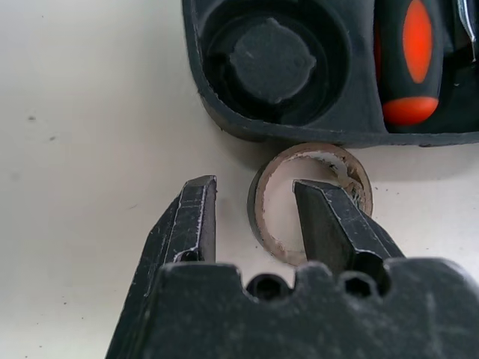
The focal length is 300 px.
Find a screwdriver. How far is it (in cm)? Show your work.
Position in the image: (408, 37)
Edges: (376, 62), (441, 62)
Apparent span = 441 - 376 = 65 px
Physical span ≈ 2.5 cm
Depth = focal length · physical span / apparent span = 300 · 2.5 / 65 = 11.5 cm
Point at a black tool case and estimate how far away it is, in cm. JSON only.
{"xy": [283, 70], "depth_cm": 11.4}
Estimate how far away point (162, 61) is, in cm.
12.7
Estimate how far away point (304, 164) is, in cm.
12.8
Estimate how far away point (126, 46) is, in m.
0.127
